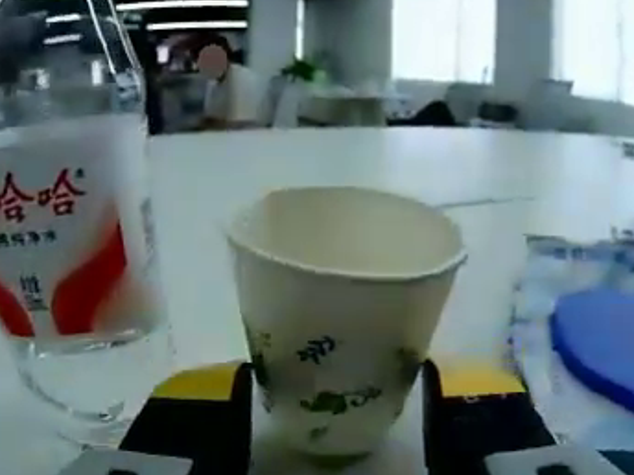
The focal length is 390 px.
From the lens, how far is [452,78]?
343.2cm

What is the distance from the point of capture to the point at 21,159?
63 millimetres

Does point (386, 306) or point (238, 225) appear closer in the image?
point (386, 306)

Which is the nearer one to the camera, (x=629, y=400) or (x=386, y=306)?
(x=386, y=306)

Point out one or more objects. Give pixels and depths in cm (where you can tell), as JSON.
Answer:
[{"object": "clear water bottle", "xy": [56, 177]}, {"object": "white paper cup", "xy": [341, 297], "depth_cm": 8.6}, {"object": "white table", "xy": [434, 177], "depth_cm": 49.3}]

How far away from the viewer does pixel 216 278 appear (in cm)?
24.2

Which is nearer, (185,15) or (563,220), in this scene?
(563,220)

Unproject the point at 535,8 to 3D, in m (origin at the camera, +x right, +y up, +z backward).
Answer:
(1.677, 1.707, -2.264)

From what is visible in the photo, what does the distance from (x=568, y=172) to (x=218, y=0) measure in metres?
5.84

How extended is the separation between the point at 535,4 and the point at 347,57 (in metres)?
3.36

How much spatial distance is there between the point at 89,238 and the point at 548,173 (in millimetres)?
637

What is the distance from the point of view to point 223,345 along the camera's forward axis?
18.1 cm

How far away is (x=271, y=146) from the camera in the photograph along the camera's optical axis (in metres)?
0.68

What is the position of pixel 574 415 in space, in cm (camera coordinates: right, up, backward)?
(9.6, -7.0, -11.4)

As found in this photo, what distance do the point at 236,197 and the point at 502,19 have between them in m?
3.25

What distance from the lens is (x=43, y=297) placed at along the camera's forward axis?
7.2cm

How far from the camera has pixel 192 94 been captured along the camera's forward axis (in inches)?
84.87

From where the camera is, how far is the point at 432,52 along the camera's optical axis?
3.63 m
